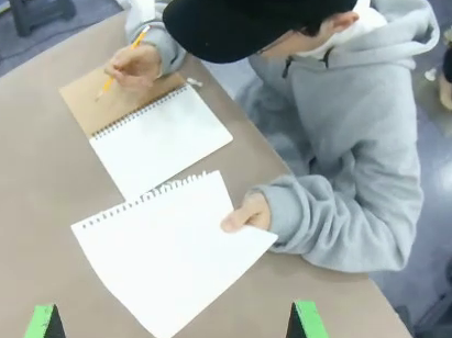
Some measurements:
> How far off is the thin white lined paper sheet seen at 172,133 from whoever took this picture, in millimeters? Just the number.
675
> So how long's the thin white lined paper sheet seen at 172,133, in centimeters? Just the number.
20.7
